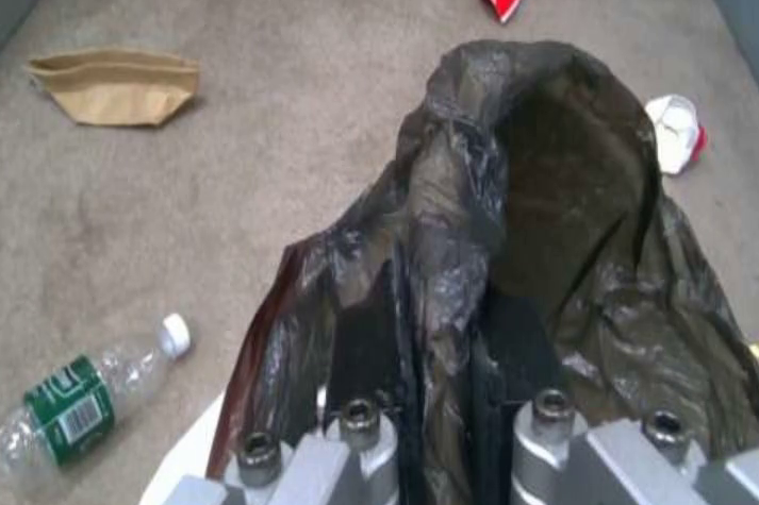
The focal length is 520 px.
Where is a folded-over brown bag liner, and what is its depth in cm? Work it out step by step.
Position in the image: (108, 86)
Endpoints: (42, 86), (196, 86)
Apparent span = 196 − 42 = 154 px
Actual span ≈ 20.4 cm
Distance from the camera = focal length × actual span / apparent span = 520 × 20.4 / 154 = 68.9 cm
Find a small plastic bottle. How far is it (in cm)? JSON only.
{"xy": [101, 389], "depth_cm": 48.1}
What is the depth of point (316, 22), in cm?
93.4
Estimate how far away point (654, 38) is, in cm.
111.7
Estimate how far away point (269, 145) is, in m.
0.757
